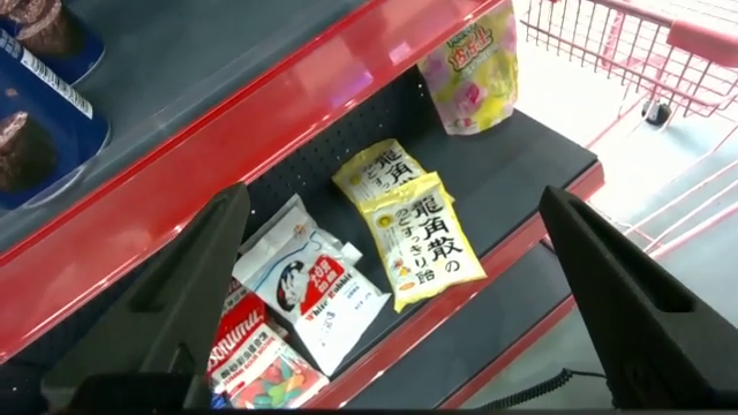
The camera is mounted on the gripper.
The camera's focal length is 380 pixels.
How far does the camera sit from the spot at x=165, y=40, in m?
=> 0.234 m
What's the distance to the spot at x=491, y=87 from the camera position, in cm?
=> 61.0 cm
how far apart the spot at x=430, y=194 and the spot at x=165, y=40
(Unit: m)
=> 0.430 m
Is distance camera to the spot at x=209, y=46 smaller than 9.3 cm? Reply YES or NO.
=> NO
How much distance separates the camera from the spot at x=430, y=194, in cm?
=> 59.5 cm
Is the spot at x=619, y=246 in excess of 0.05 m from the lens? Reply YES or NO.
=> YES
